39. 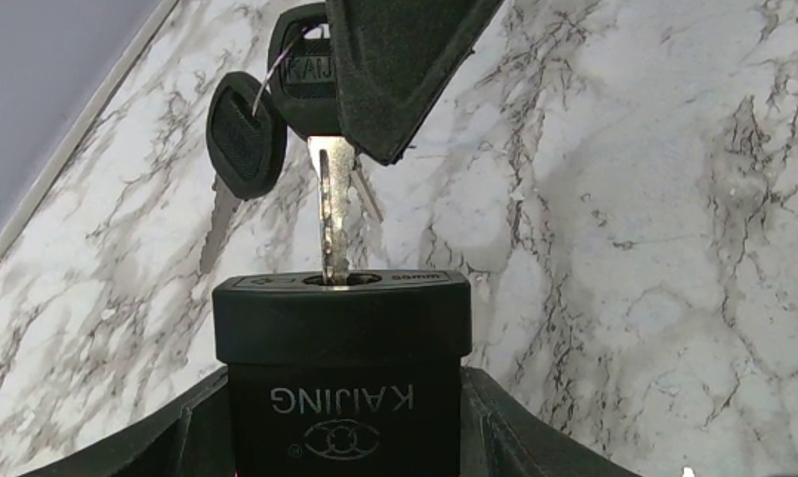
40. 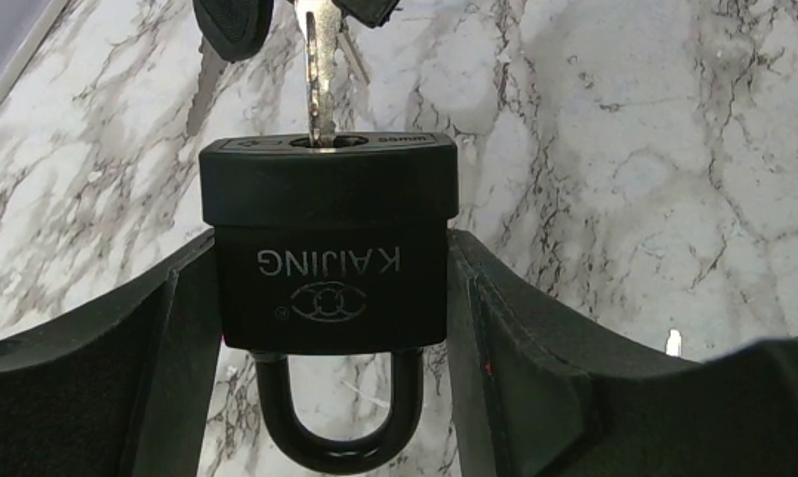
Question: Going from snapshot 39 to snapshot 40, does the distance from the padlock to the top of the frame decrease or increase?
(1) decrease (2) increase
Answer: 1

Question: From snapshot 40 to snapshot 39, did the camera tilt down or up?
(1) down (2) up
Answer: 2

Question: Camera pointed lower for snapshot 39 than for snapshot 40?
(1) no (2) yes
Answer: 1

